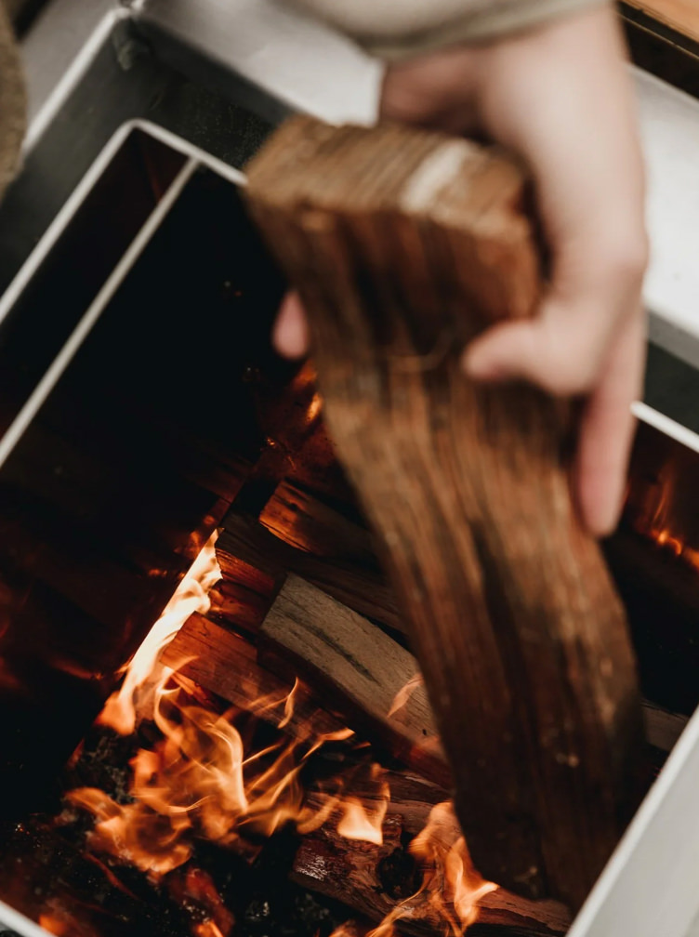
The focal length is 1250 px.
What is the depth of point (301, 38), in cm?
54.4
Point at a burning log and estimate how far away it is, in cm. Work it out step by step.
Position in the image: (465, 483)
Opposite edges: (358, 129), (583, 894)
Size in pixels = √((583 − 358)² + (894 − 129)²) = 797 px
Actual size ≈ 28.0 cm
Distance from the camera = focal length × actual size / size in pixels = 1250 × 28.0 / 797 = 43.9 cm
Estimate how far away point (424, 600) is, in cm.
45.7
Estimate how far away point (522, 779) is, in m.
0.486
